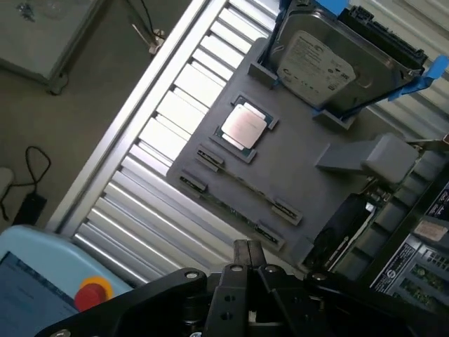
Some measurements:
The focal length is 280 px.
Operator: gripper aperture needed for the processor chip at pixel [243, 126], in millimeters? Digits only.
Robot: 42
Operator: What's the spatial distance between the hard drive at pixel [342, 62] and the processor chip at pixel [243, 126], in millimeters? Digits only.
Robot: 130
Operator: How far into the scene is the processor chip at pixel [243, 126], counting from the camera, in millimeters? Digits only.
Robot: 317
